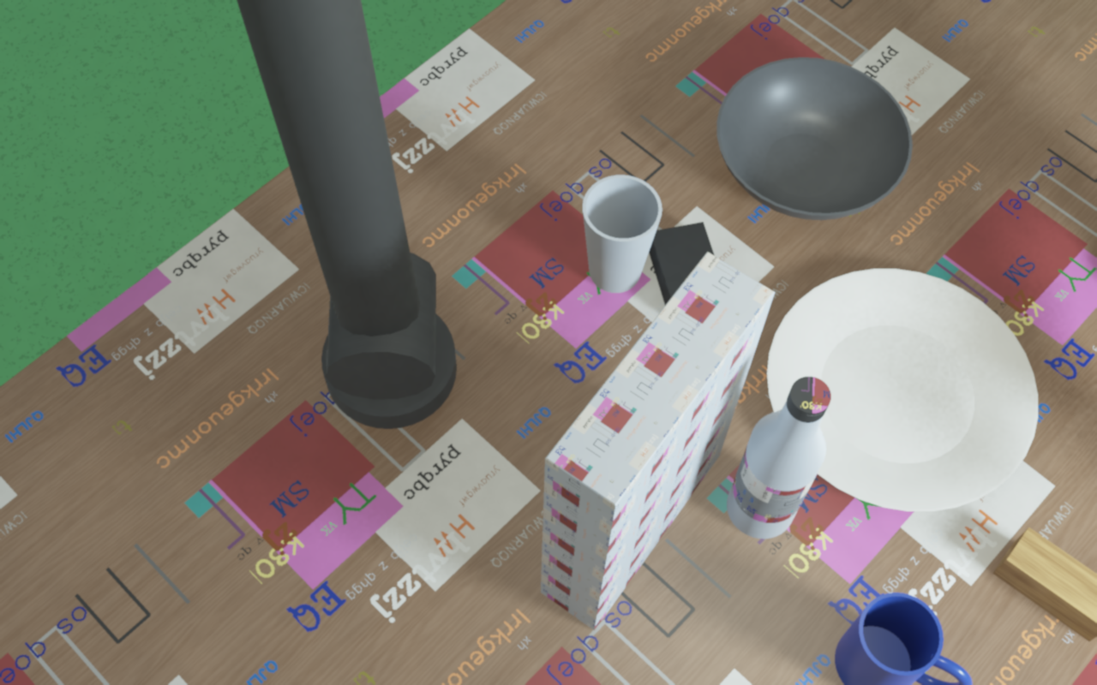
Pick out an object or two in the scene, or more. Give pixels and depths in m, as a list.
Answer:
- bowl [813, 138]: 1.342 m
- box [647, 438]: 0.863 m

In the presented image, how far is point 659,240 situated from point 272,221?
381mm

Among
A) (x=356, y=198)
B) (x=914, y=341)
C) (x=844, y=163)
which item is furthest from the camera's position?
(x=844, y=163)

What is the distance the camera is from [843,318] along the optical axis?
1238 mm

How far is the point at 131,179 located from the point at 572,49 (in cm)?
115.1

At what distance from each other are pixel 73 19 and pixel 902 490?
1901mm

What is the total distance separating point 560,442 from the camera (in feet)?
2.824

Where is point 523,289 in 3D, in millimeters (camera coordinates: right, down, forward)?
(-24, -51, 1258)

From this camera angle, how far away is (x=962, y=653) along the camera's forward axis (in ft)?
3.610

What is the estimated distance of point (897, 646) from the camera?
1.098 meters

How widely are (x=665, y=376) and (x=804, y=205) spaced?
0.480 metres

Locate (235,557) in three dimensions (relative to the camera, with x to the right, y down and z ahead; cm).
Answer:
(-27.0, 18.6, 113.0)

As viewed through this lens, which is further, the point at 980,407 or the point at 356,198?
the point at 980,407

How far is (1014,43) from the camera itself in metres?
1.410

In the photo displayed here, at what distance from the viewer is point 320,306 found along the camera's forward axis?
124.6 centimetres

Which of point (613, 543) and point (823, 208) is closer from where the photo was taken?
point (613, 543)

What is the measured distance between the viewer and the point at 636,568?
111.6cm

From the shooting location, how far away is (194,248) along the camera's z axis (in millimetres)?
1274
